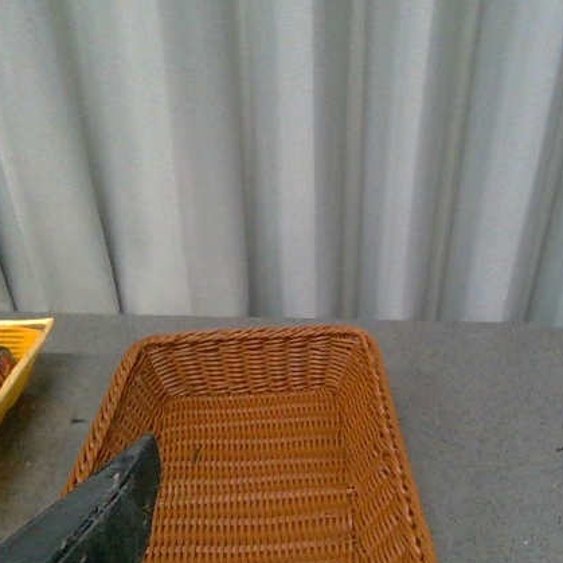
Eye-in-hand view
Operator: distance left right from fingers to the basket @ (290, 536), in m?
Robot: 0.034 m to the left
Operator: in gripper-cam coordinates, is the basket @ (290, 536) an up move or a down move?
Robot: Down
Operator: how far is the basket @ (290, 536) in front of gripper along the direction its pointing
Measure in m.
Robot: 0.187 m
